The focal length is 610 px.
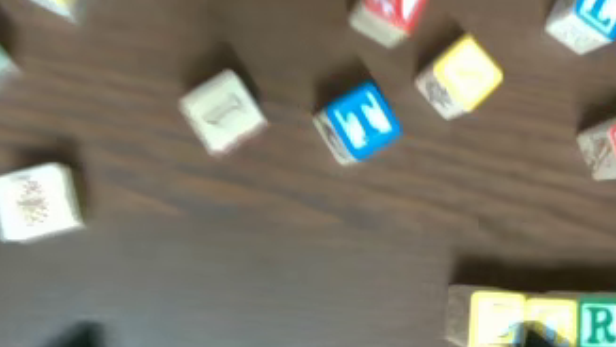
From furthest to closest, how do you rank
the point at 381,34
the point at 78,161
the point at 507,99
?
the point at 507,99, the point at 381,34, the point at 78,161

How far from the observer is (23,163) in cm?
30.8

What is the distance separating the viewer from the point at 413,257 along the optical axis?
0.344 meters

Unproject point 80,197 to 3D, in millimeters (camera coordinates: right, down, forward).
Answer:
(-116, 12, 311)

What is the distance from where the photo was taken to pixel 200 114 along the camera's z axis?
0.974 ft

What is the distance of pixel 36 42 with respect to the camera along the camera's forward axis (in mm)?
313

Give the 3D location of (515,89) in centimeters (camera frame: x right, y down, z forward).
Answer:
(12.3, -5.0, 36.4)

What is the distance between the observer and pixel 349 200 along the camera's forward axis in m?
0.339

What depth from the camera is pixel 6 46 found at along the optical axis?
1.017 feet

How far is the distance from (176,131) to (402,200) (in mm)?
130

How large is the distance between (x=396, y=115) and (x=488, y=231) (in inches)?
3.33

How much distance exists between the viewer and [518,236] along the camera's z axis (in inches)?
14.07

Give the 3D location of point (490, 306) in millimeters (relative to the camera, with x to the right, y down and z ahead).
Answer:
(93, 68, 318)

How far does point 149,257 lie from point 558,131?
24.7 centimetres

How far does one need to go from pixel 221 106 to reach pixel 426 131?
0.122 meters

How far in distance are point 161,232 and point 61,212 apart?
54mm

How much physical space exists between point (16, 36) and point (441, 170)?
0.241 metres

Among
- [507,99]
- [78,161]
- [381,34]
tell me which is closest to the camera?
[78,161]

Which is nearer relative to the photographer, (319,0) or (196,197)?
(196,197)

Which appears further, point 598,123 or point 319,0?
point 598,123

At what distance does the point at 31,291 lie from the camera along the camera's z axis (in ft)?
0.998

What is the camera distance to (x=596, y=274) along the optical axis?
1.198 feet
